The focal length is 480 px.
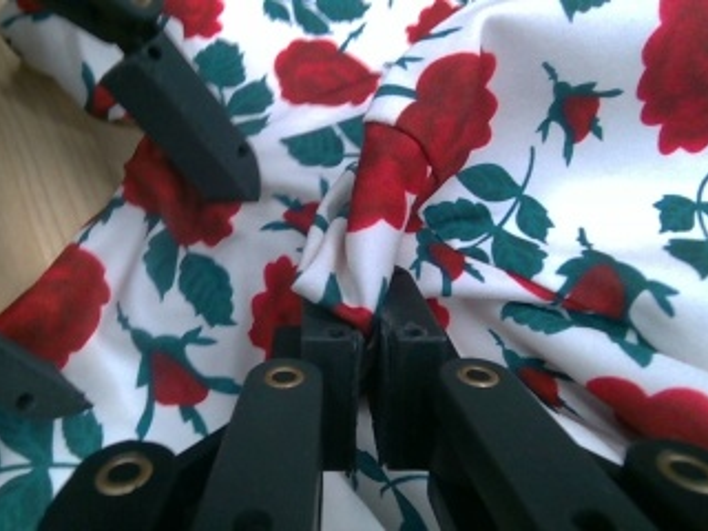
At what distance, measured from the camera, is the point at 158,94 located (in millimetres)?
94

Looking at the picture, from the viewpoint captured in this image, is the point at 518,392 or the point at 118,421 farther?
the point at 118,421

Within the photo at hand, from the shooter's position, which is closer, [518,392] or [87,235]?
[518,392]

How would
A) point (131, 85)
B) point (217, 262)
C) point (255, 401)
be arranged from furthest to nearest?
point (217, 262)
point (131, 85)
point (255, 401)

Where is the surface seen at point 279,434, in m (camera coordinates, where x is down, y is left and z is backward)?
(0.020, 0.009, -0.055)

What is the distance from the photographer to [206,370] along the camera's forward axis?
105mm

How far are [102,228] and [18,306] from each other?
25mm

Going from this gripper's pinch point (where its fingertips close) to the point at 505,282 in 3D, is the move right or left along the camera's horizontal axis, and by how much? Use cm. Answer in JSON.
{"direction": "right", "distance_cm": 3.5}

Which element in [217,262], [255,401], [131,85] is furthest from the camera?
[217,262]

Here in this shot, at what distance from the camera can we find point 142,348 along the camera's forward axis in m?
0.104

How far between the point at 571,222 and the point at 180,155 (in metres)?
0.095

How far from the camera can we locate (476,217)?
11.9cm

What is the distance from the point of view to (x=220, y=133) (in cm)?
10.2

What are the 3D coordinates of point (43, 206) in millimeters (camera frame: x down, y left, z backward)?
(-15, 79, -116)

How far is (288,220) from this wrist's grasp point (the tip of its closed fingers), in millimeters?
26

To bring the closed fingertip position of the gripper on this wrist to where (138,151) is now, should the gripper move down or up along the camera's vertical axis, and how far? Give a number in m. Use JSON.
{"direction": "up", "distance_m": 0.035}

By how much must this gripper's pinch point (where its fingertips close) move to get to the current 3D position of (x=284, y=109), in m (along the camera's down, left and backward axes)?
(-0.052, 0.018, -0.025)

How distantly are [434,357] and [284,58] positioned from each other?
0.114 metres

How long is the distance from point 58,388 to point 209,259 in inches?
1.75

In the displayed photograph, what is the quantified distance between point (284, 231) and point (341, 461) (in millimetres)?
64

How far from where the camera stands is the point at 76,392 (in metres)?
0.089

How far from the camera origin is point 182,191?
0.115m

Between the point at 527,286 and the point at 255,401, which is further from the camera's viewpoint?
the point at 527,286

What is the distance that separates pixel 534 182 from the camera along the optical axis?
12.2 cm

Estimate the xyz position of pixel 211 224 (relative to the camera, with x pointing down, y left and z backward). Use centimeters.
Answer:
(-1.0, 3.7, -12.0)

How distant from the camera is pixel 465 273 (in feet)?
0.365

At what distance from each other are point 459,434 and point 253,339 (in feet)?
0.200
